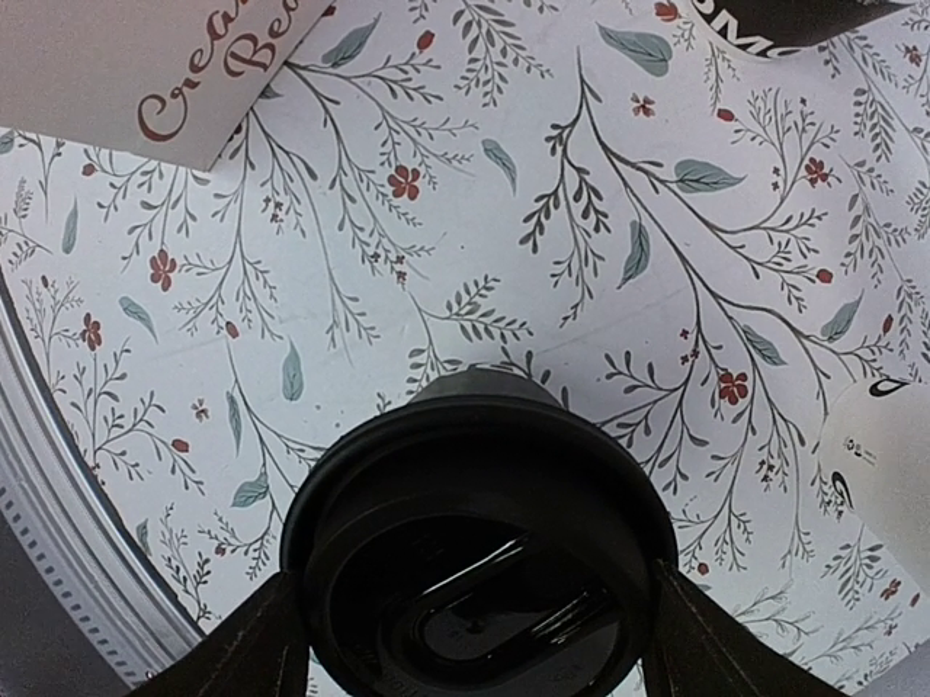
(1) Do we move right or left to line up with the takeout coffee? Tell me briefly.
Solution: I'd say right.
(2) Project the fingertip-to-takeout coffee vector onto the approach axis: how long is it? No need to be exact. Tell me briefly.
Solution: 4 inches in the pointing direction.
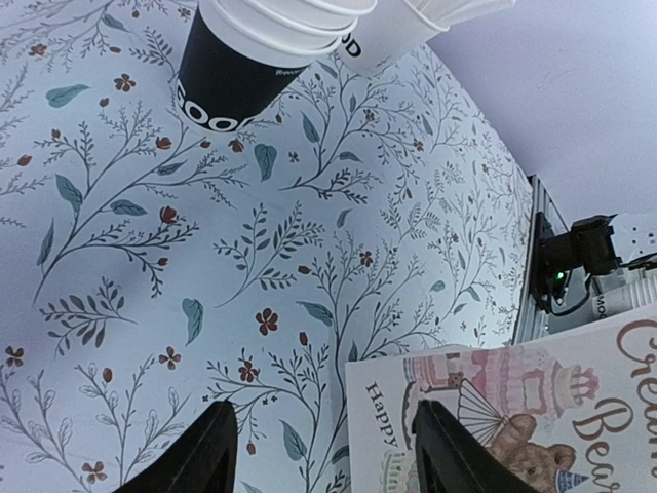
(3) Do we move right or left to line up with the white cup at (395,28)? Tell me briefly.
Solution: I'd say right.
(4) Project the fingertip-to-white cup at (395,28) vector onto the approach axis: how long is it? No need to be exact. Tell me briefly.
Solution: 12 inches in the pointing direction.
